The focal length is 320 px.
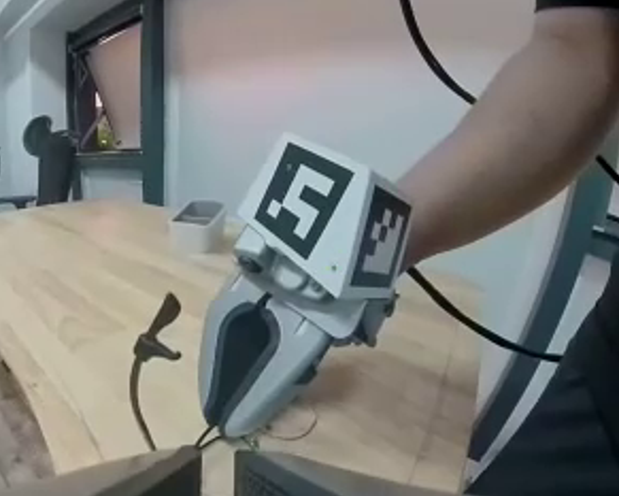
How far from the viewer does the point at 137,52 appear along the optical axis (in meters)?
1.498

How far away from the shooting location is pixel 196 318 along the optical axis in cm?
37.5

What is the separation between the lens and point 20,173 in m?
1.713

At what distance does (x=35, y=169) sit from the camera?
1.571 meters

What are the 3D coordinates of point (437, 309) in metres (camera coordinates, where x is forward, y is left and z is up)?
(0.526, -0.210, -0.095)

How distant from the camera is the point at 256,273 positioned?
210 mm

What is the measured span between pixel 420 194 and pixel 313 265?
112mm

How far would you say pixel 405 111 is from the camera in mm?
1041

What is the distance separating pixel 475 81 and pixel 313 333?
1052 millimetres

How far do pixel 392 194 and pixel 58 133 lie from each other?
1.499 meters

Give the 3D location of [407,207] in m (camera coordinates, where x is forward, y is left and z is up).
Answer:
(0.194, -0.057, 0.024)

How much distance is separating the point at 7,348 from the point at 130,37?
1.941 metres

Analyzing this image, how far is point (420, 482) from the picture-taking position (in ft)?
0.681

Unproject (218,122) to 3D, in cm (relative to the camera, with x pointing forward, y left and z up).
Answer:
(135.0, 37.7, 56.5)

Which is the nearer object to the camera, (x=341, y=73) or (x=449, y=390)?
(x=449, y=390)

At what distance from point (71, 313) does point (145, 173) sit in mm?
1313

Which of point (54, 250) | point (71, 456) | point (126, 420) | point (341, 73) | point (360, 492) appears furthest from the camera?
point (341, 73)

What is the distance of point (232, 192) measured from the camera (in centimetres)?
139.2

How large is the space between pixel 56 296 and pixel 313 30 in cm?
119.5

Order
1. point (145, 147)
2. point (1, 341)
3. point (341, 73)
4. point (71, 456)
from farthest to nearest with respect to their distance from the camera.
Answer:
point (145, 147) > point (341, 73) > point (1, 341) > point (71, 456)

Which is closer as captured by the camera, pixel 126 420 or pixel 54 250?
pixel 126 420

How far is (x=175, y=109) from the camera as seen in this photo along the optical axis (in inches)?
56.61

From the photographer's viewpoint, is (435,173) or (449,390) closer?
(435,173)
